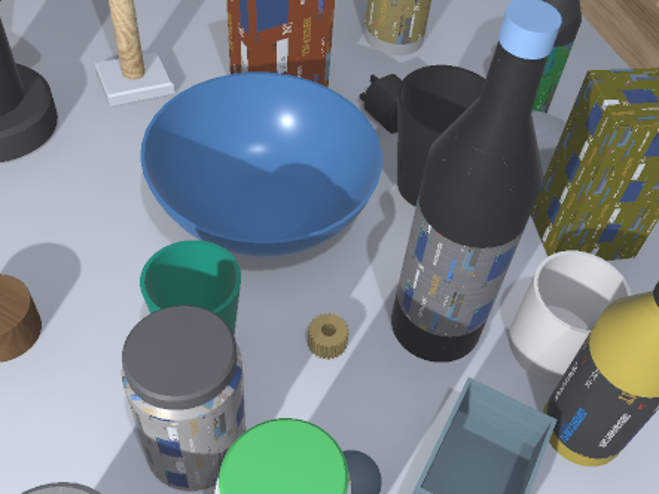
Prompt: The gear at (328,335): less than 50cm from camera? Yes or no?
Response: No

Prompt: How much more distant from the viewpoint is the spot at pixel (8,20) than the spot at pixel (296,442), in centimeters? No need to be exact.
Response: About 43cm

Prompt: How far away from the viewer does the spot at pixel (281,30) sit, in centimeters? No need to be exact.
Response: About 72cm

